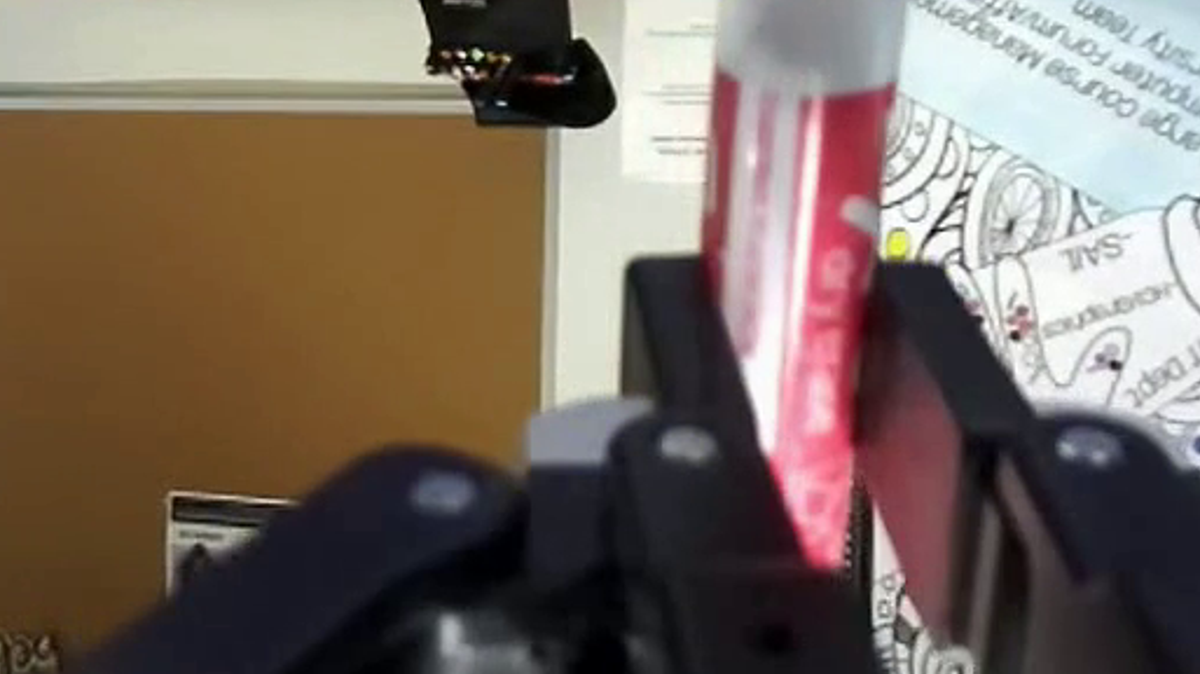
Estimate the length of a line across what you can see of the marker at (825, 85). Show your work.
True size ≈ 1.6 cm
Opposite edges: (713, 69), (894, 95)
Size in the image = sqrt((894 - 713)^2 + (95 - 69)^2) = 183 px
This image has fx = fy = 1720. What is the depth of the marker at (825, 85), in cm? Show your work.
Depth = focal length * true size / size in the image = 1720 * 1.6 / 183 = 15.0 cm
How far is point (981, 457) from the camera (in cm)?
13.4
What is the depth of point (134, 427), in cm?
259.8
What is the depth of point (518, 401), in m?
2.401
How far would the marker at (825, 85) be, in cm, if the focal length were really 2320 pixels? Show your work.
Depth = focal length * true size / size in the image = 2320 * 1.6 / 183 = 20.3 cm
